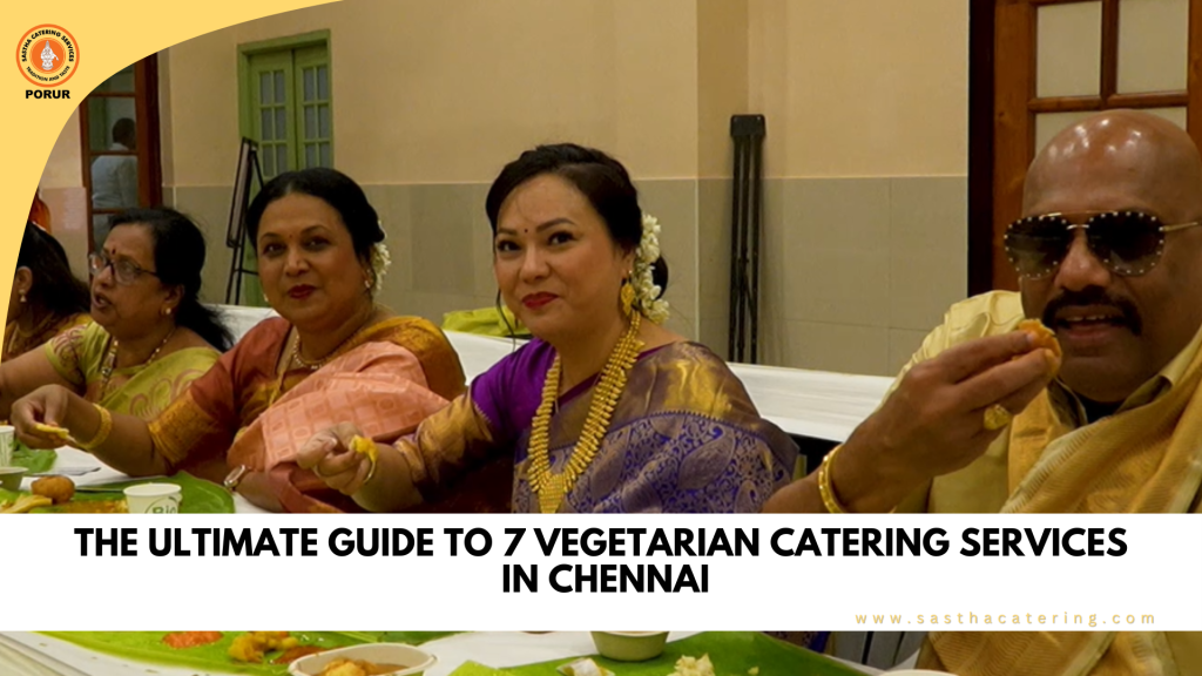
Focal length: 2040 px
the gold necklace at column 593, row 421 further from lens than the black metal stand at column 747, row 238
True or false? Answer: False.
Determine the distance from the jasmine flower garland in hair at column 645, row 274 to the gold necklace at column 593, row 421. Tell me briefly. Answer: That's roughly 0.20 metres.
Need the farther of point column 663, row 116 and the jasmine flower garland in hair at column 645, row 274 from the camera. Tell me briefly. Answer: The more distant is point column 663, row 116.
More than 0.8 metres between the camera and point column 1180, row 214? True or false? Answer: True.
Estimate the distance from the camera to point column 510, row 7. Tell me briefly. Answer: Point column 510, row 7 sits about 4.21 metres away.
